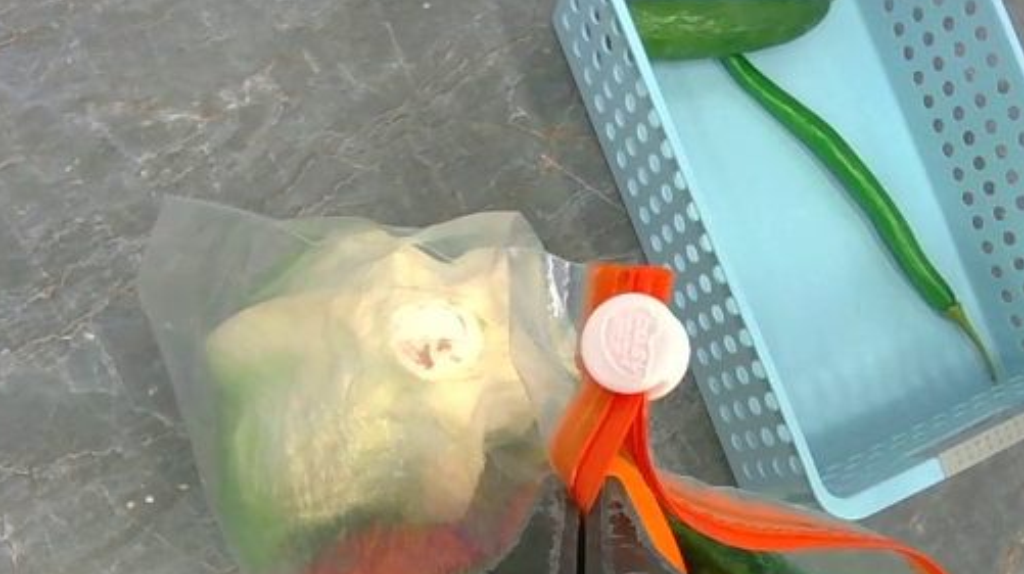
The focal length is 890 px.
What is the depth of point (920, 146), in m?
0.512
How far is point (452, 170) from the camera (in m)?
0.425
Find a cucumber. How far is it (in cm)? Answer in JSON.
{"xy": [693, 27], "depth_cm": 44.2}
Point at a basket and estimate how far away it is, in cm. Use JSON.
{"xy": [855, 403], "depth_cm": 47.5}
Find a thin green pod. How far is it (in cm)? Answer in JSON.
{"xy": [783, 107], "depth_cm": 47.6}
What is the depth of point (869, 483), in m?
0.385
